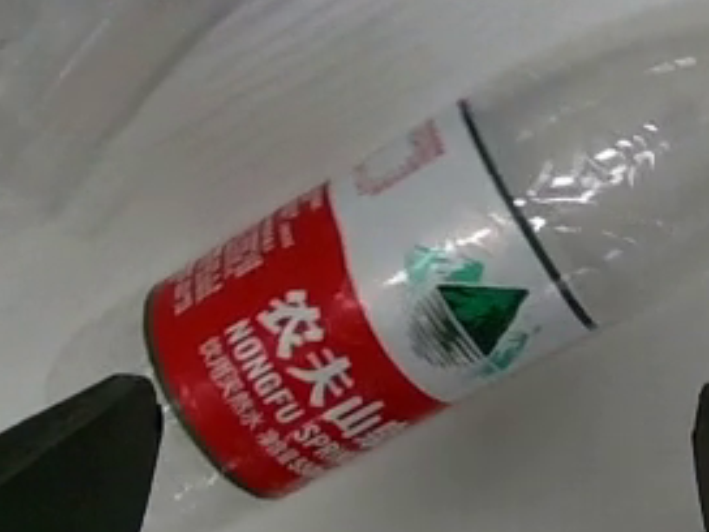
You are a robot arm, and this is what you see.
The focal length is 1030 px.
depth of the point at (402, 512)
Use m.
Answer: The point at (402, 512) sits about 0.304 m away.
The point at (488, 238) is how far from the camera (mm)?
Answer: It's about 215 mm away.
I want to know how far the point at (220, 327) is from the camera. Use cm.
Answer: It's roughly 23.0 cm from the lens.
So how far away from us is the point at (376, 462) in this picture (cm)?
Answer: Somewhere near 30.1 cm.
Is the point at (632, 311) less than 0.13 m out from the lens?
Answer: No.
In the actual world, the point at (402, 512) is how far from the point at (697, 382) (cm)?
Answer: About 9.5 cm.
